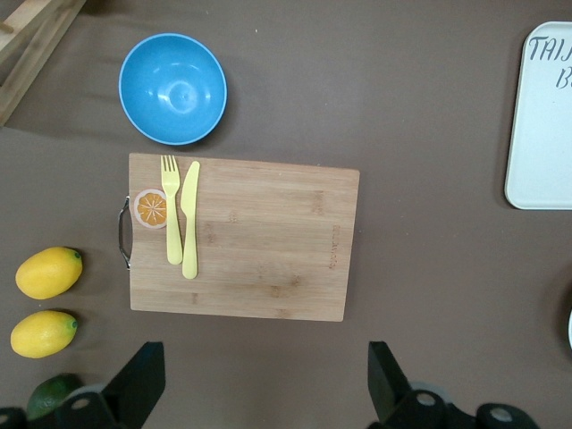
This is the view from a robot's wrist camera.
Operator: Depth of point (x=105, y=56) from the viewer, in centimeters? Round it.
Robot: 47 centimeters
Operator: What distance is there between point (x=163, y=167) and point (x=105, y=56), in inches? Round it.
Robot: 7 inches
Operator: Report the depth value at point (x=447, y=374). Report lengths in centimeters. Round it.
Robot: 58 centimeters
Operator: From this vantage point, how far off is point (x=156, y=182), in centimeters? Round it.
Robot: 49 centimeters
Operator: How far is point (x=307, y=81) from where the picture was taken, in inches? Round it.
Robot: 19 inches
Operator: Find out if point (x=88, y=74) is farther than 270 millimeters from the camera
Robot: yes
